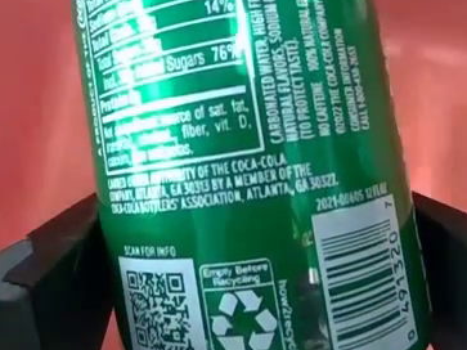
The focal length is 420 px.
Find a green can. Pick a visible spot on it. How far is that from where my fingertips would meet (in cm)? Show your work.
Where the fingertips would meet: at (266, 207), depth: about 11.0 cm
Green can: at (238, 120), depth: about 6.9 cm
Forward = object depth - fingertip depth = 6.9 - 11.0 = -4.1 cm
Right of the fingertips: about -0.8 cm
Down from the fingertips: about -2.1 cm
Straight-line distance = sqrt(forward^2 + right^2 + down^2) = sqrt((-4.1)^2 + (-0.8)^2 + (-2.1)^2) = 4.7 cm
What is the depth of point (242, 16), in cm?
7.0
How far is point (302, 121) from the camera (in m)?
0.07
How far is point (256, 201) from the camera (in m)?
0.07
